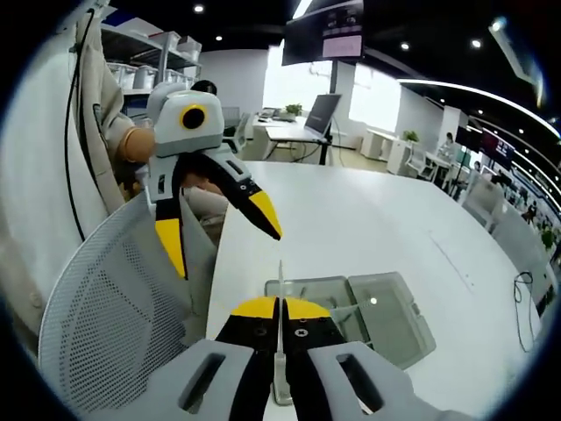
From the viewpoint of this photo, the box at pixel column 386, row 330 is 187 mm away.
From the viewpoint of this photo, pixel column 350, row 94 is 3870 mm away.
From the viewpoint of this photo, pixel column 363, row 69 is 3483 mm away.
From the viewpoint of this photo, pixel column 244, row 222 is 411 mm away.
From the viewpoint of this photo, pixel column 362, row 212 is 495 mm away.
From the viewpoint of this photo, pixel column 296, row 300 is 102 mm away.
